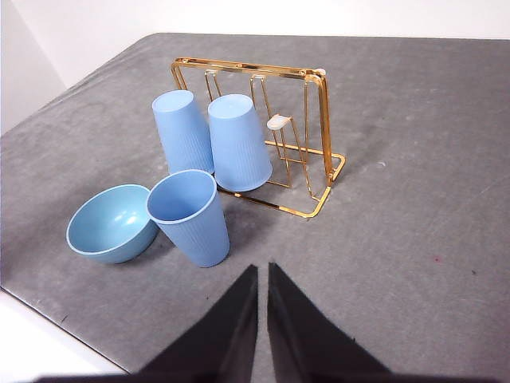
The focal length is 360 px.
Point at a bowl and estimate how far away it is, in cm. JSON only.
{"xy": [107, 224], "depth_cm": 52.0}
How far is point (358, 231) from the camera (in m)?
0.45
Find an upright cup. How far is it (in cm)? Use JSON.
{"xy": [192, 218], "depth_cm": 37.2}
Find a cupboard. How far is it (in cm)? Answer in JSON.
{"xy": [323, 120], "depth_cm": 42.8}
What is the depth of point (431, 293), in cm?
37.6
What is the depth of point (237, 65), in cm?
44.6
